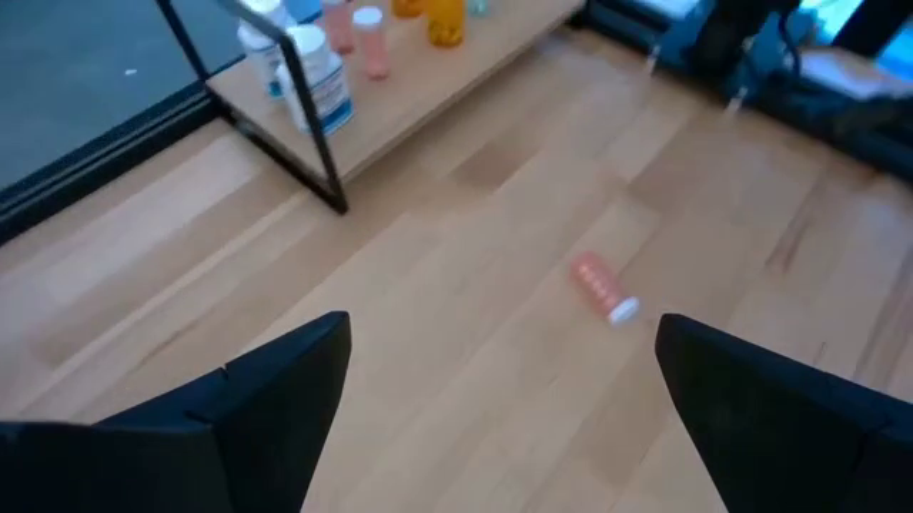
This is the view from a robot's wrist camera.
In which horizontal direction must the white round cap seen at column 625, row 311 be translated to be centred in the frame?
left
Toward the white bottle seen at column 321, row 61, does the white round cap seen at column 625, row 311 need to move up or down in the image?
up
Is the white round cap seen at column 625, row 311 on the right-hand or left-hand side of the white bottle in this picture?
right
